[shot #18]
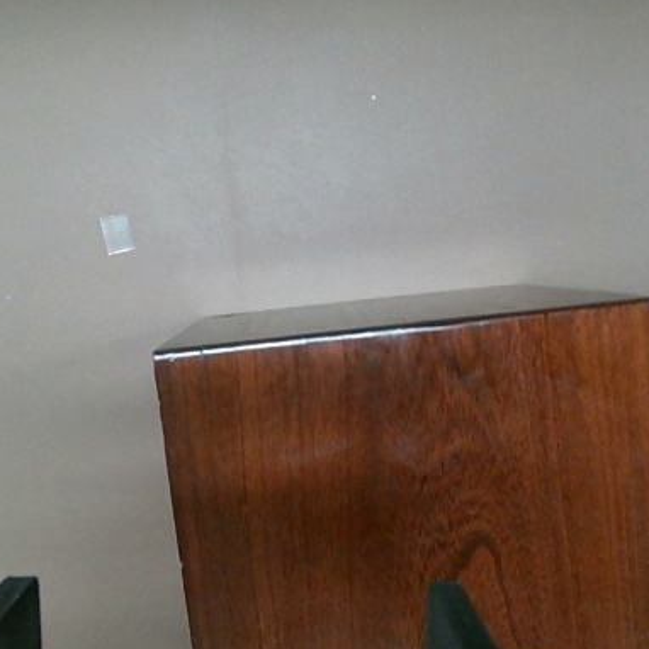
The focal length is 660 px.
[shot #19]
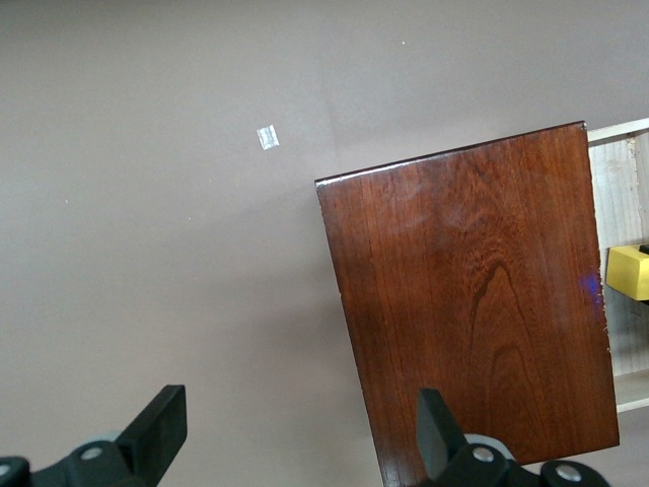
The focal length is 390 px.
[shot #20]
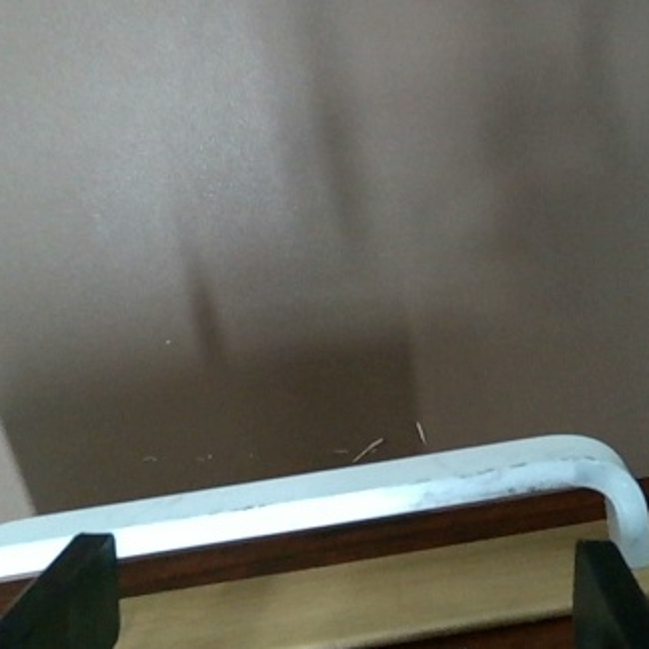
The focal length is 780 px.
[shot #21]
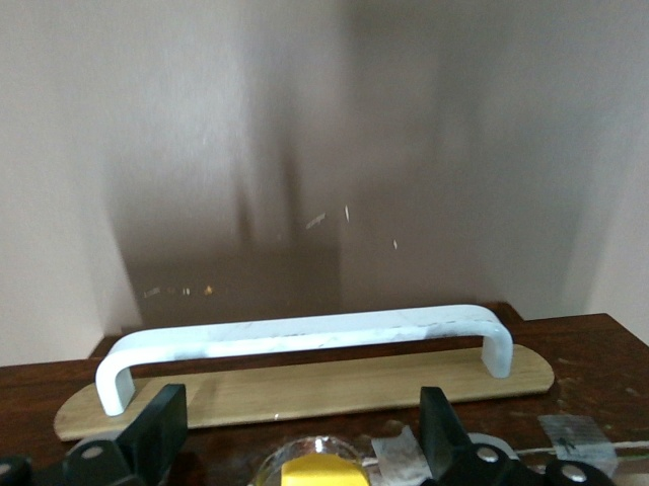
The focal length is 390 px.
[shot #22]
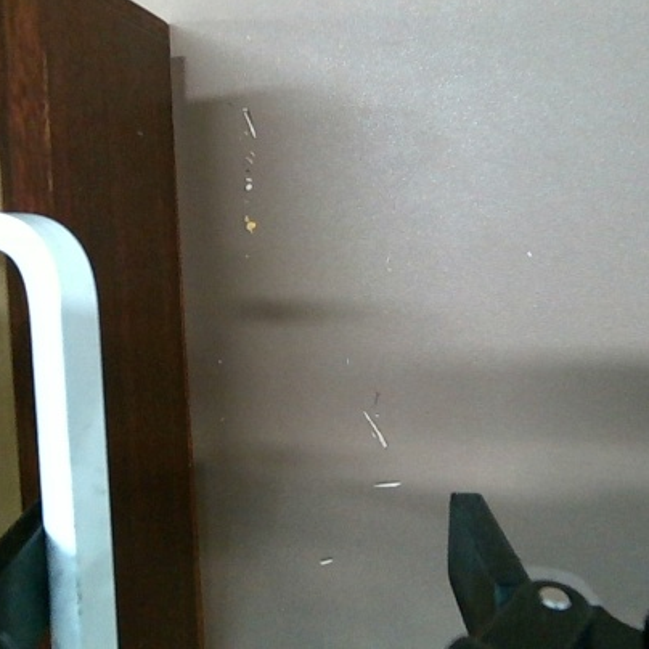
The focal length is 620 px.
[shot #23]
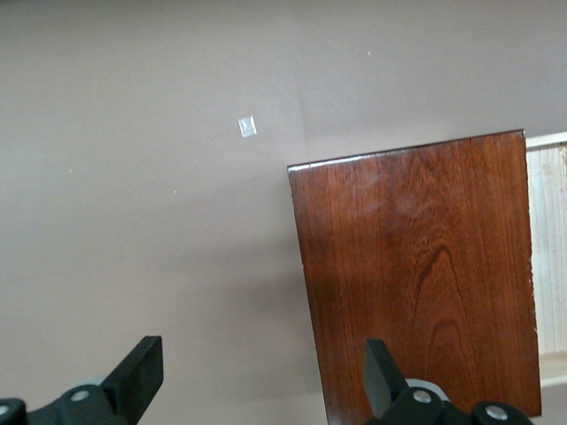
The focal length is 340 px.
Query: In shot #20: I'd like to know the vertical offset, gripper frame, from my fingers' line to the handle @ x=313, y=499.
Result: Nudge it 0.010 m up.
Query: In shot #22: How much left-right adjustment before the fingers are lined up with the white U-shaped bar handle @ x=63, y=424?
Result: 0.037 m left, more or less.
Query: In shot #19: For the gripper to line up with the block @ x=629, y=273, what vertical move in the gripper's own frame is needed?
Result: A correction of 0.010 m up.
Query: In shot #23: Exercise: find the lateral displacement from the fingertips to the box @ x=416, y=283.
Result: About 0.157 m right.
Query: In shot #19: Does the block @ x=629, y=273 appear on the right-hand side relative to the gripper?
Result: Yes.
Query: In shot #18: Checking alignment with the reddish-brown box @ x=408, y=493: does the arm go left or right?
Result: Pretty sure it's right.
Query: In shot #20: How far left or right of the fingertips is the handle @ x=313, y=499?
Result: Roughly 0.008 m left.
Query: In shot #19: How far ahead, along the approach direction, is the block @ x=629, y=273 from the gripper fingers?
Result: Estimated 0.274 m.
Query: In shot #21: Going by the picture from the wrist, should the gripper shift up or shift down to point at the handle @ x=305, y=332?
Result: Move the hand up.
